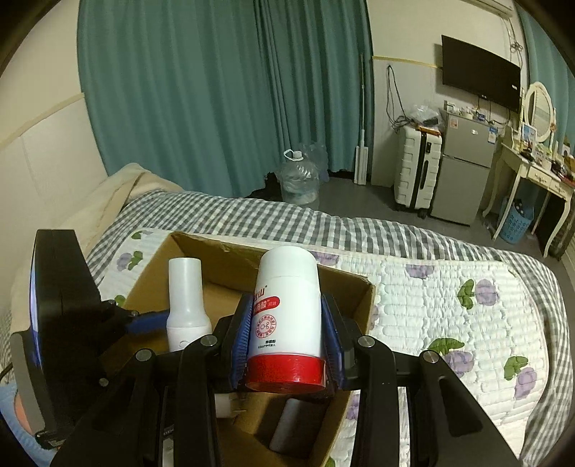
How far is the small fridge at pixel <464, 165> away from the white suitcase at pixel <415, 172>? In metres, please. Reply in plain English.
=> The direct distance between the small fridge at pixel <464, 165> and the white suitcase at pixel <415, 172> works out to 0.373 metres.
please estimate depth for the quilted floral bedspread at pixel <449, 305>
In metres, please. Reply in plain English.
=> The quilted floral bedspread at pixel <449, 305> lies at roughly 0.225 metres from the camera.
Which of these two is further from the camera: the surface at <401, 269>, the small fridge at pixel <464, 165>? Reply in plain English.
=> From the camera's viewpoint, the farther of the surface at <401, 269> and the small fridge at pixel <464, 165> is the small fridge at pixel <464, 165>.
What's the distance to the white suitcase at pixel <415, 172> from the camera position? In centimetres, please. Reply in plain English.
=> Measured from the camera, the white suitcase at pixel <415, 172> is 125.0 centimetres away.
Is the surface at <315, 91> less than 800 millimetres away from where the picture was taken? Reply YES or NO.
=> NO
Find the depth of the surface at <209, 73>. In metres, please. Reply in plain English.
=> Along the camera's viewing axis, the surface at <209, 73> is 1.036 metres out.
